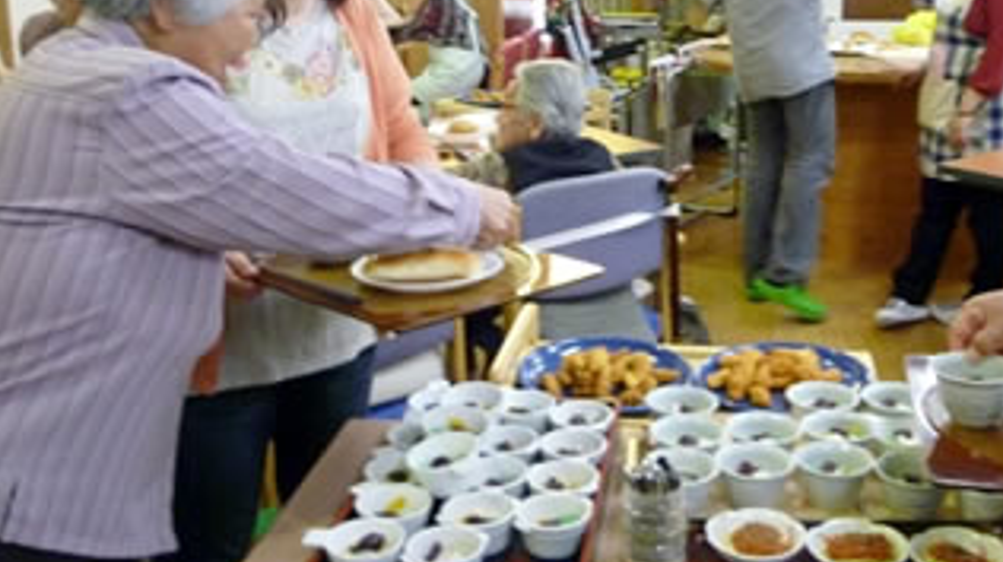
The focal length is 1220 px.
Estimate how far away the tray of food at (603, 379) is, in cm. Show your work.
Opposite edges: (536, 347), (684, 383)
True size ~ 24.8 cm
Apparent size = sqrt((684 - 536)**2 + (383 - 347)**2) = 152 px
Depth = focal length * true size / apparent size = 1220 * 24.8 / 152 = 199.1 cm
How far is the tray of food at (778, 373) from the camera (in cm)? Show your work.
Opposite edges: (697, 375), (870, 375)
True size ~ 27.8 cm
Apparent size = 870 - 697 = 173 px
Depth = focal length * true size / apparent size = 1220 * 27.8 / 173 = 196.0 cm
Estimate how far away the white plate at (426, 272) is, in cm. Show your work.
Opposite edges: (352, 277), (505, 264)
True size ~ 19.3 cm
Apparent size = sqrt((505 - 352)**2 + (277 - 264)**2) = 154 px
Depth = focal length * true size / apparent size = 1220 * 19.3 / 154 = 152.9 cm
